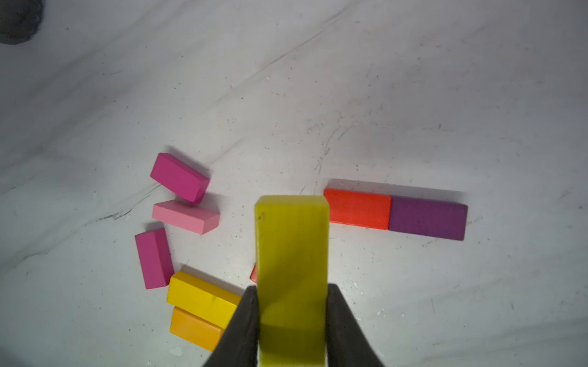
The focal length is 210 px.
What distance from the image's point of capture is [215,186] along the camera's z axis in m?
0.230

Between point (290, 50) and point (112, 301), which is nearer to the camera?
point (290, 50)

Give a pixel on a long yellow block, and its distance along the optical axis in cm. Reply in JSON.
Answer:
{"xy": [292, 242], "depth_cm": 8.0}

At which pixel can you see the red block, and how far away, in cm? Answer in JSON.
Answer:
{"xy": [357, 208], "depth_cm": 18.9}

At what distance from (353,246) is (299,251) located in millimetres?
142

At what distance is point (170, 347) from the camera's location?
9.92 inches

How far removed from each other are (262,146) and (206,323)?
18.9cm

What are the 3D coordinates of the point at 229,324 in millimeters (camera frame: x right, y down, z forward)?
(-21, 47, 71)

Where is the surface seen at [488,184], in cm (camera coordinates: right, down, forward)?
(17.4, 0.4, 18.0)

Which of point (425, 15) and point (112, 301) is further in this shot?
point (112, 301)

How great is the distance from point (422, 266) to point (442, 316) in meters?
0.047

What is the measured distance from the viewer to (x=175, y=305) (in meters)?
0.230

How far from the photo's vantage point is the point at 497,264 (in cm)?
18.2

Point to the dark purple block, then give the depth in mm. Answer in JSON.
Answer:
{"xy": [428, 217], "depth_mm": 178}

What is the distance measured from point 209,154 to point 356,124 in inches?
6.28

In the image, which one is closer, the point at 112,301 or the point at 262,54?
the point at 262,54

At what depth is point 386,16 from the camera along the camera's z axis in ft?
0.623

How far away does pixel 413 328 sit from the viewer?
0.647 ft

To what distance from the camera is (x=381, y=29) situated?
19.1cm

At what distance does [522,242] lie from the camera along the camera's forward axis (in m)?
0.177
